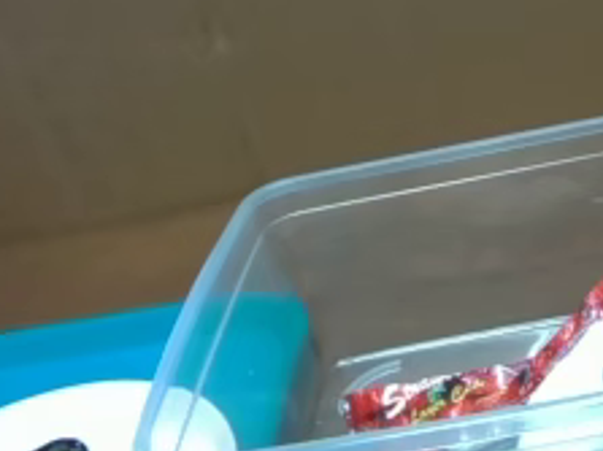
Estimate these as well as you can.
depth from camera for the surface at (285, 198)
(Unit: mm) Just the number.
401
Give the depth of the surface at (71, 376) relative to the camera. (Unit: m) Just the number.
0.509
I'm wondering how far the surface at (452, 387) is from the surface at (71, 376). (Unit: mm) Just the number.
227
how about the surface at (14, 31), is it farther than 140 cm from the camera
No
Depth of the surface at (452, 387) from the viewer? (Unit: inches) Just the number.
14.6
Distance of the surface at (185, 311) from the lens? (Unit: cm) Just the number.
32.9
